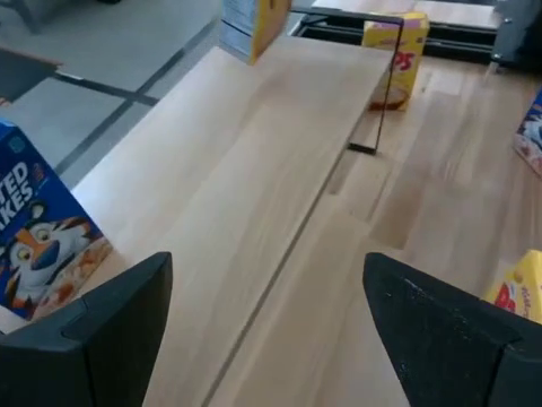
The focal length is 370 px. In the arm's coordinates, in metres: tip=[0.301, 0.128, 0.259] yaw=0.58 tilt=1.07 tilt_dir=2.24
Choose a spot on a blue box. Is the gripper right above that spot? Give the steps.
Blue box: pixel (0, 226)
Where the gripper would land: (295, 384)
Offset right in the image ≈ -0.144 m
Offset up in the image ≈ 0.060 m
Image right, in the arm's axes = (cos(yaw), sin(yaw)) = (cos(0.58), sin(0.58)) = (0.836, 0.548)
Image up, in the arm's axes = (-sin(yaw), cos(yaw)) = (-0.548, 0.836)
Move = offset right · image right + offset up · image up = -0.144 · (0.836, 0.548) + 0.060 · (-0.548, 0.836) = (-0.153, -0.029) m
Goal = tip + move = (0.301, 0.128) + (-0.153, -0.029) = (0.148, 0.099) m
Length of the move = √((-0.153)² + (-0.029)²) = 0.156 m
Lined up (within 0.02 m)? 0.156 ≥ 0.02, so no
